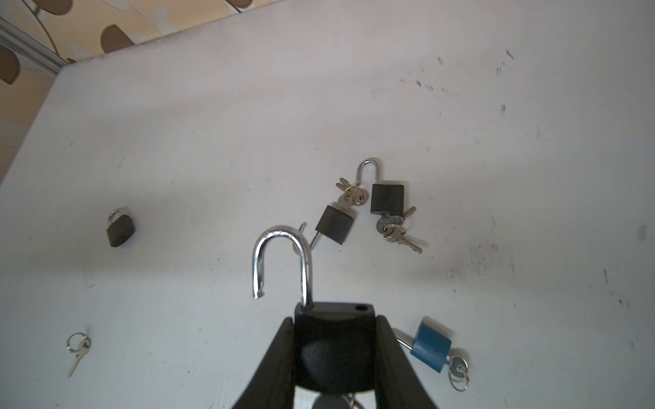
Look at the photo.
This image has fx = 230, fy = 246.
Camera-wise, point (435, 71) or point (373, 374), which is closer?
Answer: The nearer one is point (373, 374).
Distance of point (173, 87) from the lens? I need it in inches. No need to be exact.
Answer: That's 16 inches.
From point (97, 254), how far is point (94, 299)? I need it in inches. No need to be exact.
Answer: Around 2 inches, point to point.
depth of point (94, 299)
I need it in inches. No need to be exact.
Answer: Somewhere near 12 inches.
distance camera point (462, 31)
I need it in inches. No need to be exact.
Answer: Estimated at 11 inches.
